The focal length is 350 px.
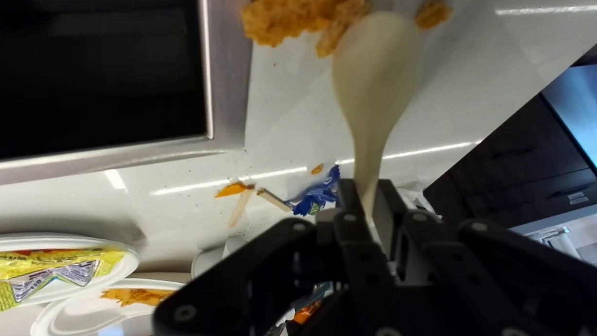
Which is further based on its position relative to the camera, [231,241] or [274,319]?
[231,241]

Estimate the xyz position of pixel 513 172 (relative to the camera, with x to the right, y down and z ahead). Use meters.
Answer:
(0.929, 0.020, 1.539)

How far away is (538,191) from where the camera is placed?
151.8cm

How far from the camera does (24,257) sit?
20.6cm

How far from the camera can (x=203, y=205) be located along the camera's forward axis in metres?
0.25

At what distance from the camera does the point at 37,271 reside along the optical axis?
232 mm

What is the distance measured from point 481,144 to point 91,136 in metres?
1.69

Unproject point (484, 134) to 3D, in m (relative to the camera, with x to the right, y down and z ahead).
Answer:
(0.145, -0.026, 0.277)

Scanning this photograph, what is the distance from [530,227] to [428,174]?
140.0cm

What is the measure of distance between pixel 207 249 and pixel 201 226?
69 mm

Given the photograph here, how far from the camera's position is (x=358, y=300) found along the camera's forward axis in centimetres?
7.9

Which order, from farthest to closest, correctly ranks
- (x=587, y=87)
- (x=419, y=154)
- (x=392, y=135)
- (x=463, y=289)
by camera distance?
(x=587, y=87)
(x=419, y=154)
(x=392, y=135)
(x=463, y=289)

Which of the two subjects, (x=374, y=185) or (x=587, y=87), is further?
(x=587, y=87)

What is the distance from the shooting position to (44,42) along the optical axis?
0.11 metres

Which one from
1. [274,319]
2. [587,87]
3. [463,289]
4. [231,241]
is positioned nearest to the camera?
[463,289]

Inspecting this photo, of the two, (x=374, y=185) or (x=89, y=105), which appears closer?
(x=89, y=105)

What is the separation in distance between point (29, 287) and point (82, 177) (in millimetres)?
130

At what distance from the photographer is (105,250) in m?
0.23

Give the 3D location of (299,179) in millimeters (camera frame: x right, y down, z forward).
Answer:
(1, 9, 258)

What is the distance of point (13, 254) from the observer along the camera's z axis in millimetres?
201

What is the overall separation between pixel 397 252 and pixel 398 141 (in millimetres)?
126

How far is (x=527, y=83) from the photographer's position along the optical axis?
0.22 m

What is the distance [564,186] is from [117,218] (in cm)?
184.3
